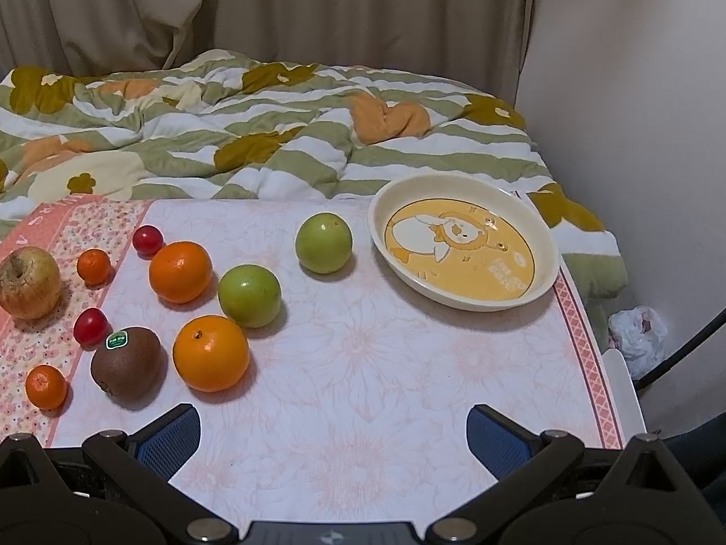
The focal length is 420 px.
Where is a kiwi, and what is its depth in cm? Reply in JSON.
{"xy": [126, 367], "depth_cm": 28.3}
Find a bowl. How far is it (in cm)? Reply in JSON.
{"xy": [463, 241], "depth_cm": 42.4}
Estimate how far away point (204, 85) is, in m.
1.051
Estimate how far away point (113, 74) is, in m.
1.154
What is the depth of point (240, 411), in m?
0.303
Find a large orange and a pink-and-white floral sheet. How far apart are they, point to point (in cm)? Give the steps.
Large orange: pixel (210, 352), depth ≈ 28.6 cm
Pink-and-white floral sheet: pixel (344, 418), depth ≈ 30.3 cm
Difference in the image plane ≈ 10.7 cm
Depth difference = 30.3 − 28.6 = 1.7 cm
Straight-line distance = √(difference in the image plane² + depth difference²) = √(10.7² + 1.7²) = 10.8 cm
